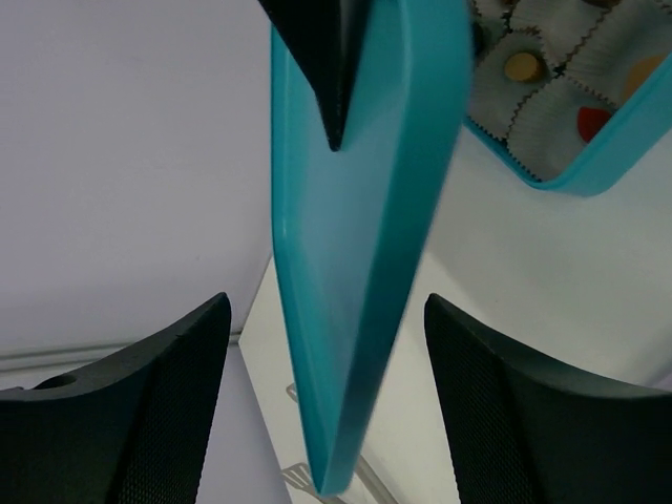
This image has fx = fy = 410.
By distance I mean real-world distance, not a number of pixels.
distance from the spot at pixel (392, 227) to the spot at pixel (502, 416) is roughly five centimetres
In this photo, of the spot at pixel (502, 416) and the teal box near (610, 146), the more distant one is the teal box near (610, 146).
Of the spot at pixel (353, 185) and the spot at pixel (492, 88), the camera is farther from the spot at pixel (492, 88).
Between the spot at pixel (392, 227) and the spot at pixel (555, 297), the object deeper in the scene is the spot at pixel (555, 297).
